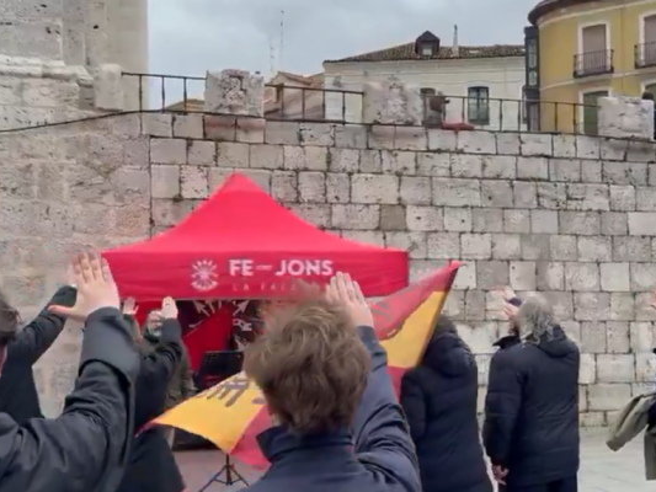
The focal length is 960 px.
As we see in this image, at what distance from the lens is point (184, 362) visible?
5697 millimetres

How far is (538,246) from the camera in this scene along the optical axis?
10.6 metres

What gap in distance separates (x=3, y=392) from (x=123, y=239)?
4.39m

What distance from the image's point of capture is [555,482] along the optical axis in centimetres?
535

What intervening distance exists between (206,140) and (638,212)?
5.10 meters

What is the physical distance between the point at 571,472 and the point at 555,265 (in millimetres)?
5605

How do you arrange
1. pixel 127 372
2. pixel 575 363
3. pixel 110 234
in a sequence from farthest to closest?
pixel 110 234, pixel 575 363, pixel 127 372

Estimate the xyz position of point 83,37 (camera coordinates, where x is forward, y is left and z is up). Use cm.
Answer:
(905, 229, 195)

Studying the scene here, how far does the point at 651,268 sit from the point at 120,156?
6139 millimetres

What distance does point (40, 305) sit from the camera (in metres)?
8.62

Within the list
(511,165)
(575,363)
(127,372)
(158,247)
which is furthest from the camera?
(511,165)

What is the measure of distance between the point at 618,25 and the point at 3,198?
28.4 metres

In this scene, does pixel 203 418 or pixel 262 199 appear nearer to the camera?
pixel 203 418

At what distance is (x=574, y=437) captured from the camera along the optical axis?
17.4 feet

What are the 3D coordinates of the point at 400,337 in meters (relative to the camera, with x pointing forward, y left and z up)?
(4.68, -0.35, -0.45)

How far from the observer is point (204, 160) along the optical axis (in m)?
9.39

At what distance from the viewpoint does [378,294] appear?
664 centimetres

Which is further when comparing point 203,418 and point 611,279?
point 611,279

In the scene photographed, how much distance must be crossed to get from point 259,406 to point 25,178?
5.17 m

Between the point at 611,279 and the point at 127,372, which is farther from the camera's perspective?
the point at 611,279

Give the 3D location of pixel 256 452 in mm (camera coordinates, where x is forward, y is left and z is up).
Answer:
(4247, 314, -908)

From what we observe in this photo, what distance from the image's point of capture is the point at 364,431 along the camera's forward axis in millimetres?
2452

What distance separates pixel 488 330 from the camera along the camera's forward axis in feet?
33.8
